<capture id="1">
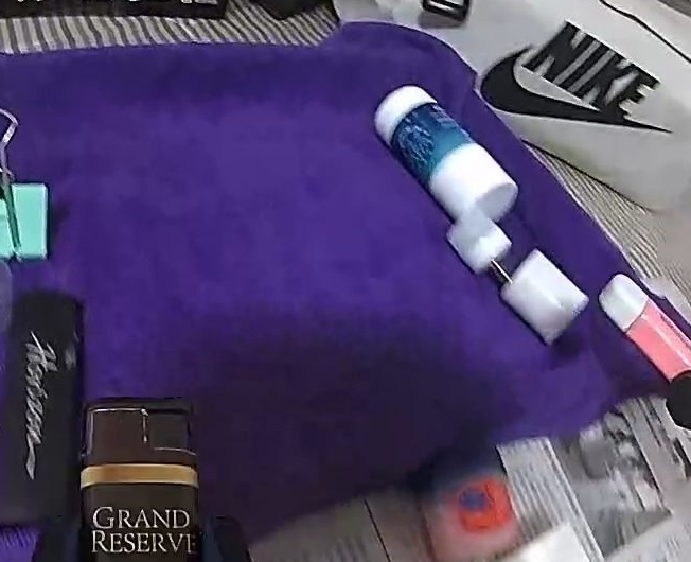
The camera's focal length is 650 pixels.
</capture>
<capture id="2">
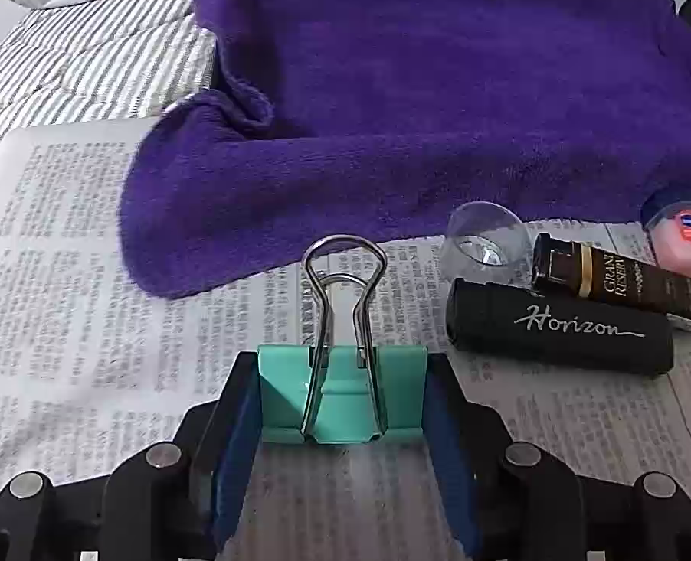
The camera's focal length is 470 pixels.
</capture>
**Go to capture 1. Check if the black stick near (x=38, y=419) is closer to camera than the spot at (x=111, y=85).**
Yep

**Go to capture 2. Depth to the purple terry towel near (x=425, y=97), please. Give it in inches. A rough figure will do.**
About 8 in

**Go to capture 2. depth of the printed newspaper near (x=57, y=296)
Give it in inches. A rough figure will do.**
About 5 in

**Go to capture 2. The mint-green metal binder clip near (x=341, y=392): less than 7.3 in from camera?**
Yep

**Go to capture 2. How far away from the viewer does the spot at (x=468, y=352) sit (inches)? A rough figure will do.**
About 5 in

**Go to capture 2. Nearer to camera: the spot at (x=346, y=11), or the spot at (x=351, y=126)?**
The spot at (x=351, y=126)

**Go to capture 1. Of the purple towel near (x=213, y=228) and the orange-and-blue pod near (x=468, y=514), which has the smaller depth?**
The orange-and-blue pod

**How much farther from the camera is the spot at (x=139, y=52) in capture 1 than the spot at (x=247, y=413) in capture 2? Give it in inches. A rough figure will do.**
7 in

